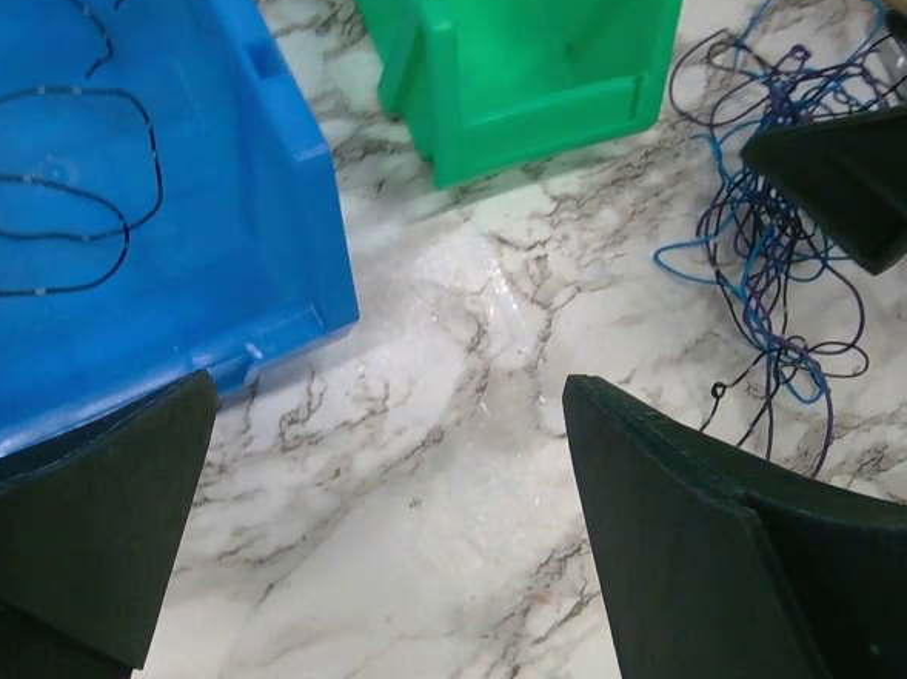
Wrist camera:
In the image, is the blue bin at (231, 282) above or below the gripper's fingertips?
Above.
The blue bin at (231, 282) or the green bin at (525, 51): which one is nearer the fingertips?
The blue bin.
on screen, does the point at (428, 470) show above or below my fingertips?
Below.
